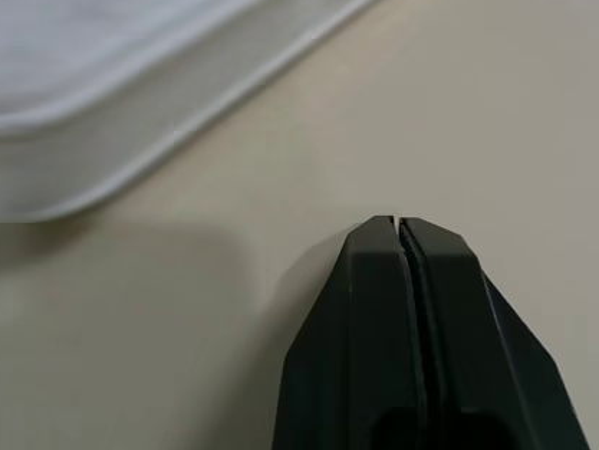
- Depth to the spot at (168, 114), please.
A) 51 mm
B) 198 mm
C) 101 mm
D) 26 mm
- C
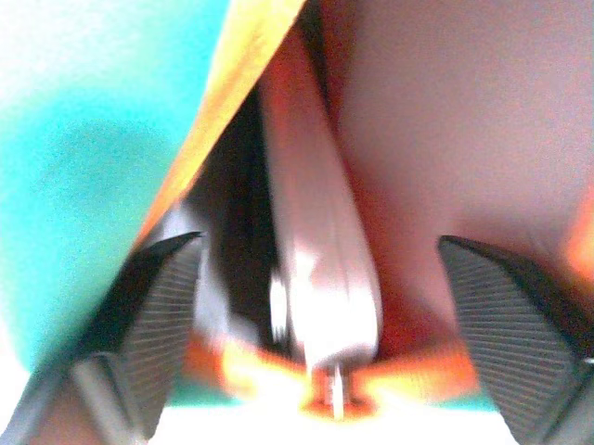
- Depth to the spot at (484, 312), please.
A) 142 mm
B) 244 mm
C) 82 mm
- C
